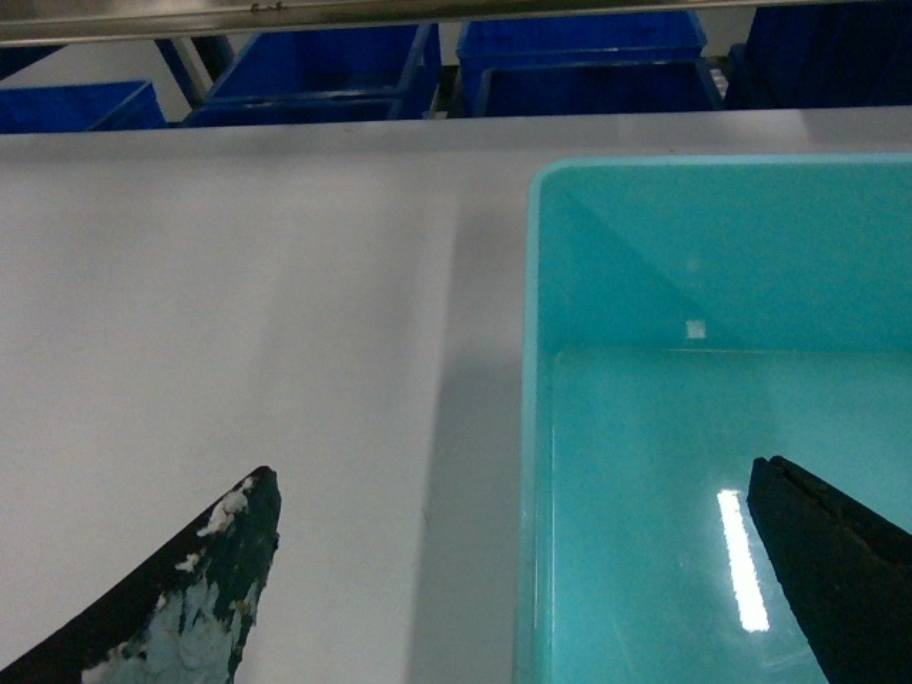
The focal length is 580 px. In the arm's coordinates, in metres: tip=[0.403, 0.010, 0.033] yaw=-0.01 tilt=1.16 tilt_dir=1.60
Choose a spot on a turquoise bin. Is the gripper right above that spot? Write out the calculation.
Turquoise bin: pixel (720, 299)
Going straight down, the gripper lands at: (520, 537)
Offset right in the image ~ 0.084 m
Offset up in the image ~ 0.105 m
Image right, in the arm's axes = (cos(yaw), sin(yaw)) = (cos(-0.01), sin(-0.01)) = (1.000, -0.010)
Image up, in the arm's axes = (-sin(yaw), cos(yaw)) = (0.010, 1.000)
Move = offset right * image right + offset up * image up = 0.084 * (1.000, -0.010) + 0.105 * (0.010, 1.000) = (0.085, 0.104) m
New position = tip + move = (0.403, 0.010) + (0.085, 0.104) = (0.488, 0.114) m
Length of the move = sqrt(0.085**2 + 0.104**2) = 0.134 m
Lined up (within 0.02 m)? 0.134 >= 0.02, so no
